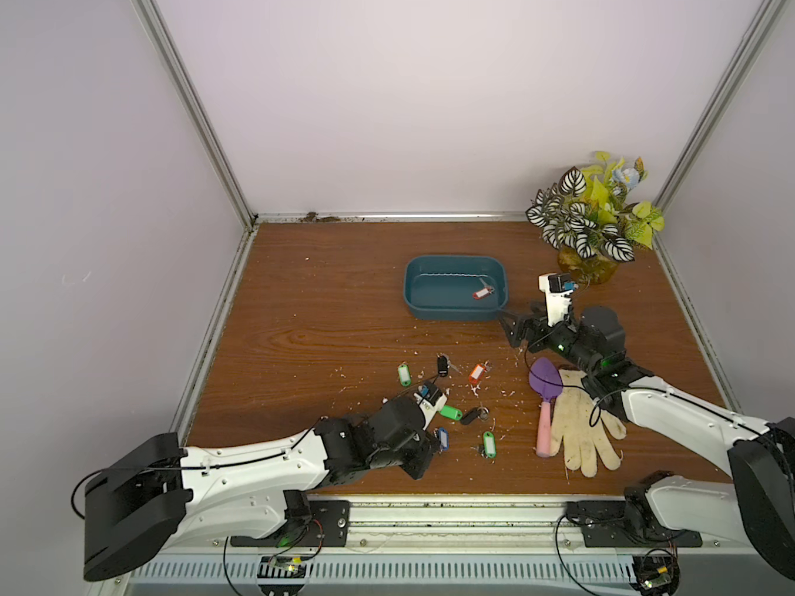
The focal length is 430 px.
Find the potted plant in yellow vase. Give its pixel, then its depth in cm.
(588, 216), 91.0 cm
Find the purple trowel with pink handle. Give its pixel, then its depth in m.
(546, 377), 0.908 m
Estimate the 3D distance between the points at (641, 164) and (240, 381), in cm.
103.6
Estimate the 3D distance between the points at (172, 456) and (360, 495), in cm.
43.0
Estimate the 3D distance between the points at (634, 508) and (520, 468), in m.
0.210
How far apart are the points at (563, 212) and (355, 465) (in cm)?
65.0
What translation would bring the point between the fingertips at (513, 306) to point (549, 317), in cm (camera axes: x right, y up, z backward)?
4.5, -0.8, 9.3
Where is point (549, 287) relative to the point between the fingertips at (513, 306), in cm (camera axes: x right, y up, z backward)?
4.5, 4.6, 9.2
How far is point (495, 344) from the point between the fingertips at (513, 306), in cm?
17.0
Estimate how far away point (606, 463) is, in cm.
81.1
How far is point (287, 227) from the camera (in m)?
1.274
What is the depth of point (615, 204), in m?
0.989
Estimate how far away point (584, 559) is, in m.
0.719
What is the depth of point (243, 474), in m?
0.495
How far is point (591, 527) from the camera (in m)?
0.744
